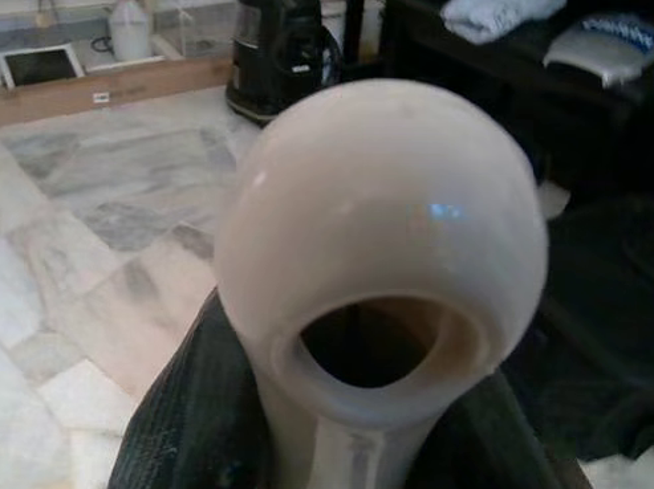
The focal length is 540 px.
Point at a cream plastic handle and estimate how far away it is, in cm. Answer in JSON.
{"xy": [338, 184], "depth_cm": 5.0}
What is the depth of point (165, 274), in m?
1.220
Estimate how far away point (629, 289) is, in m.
0.918
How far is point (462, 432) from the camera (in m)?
0.066
